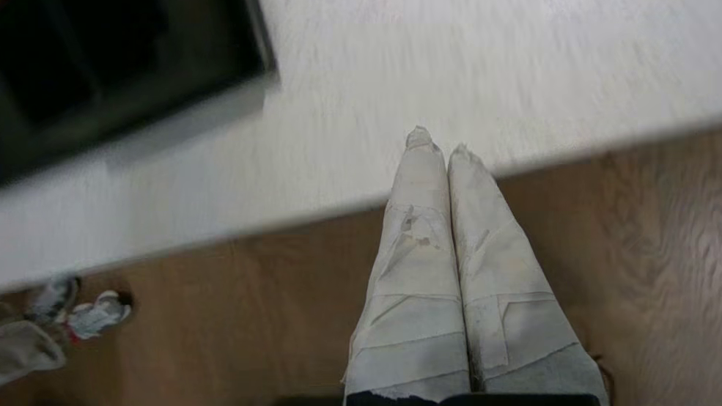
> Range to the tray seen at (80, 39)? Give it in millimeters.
397
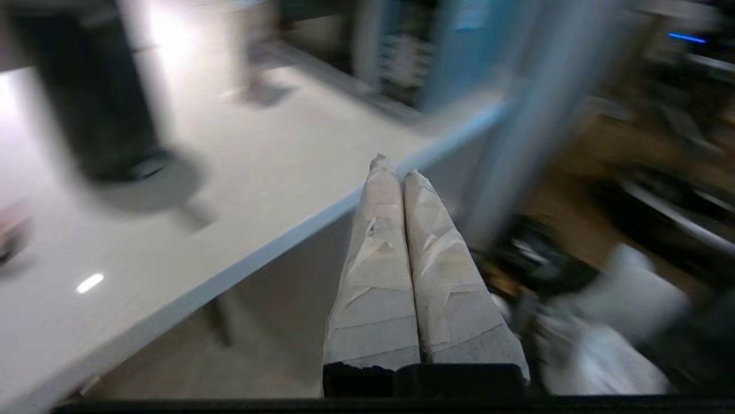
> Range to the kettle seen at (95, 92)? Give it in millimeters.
419
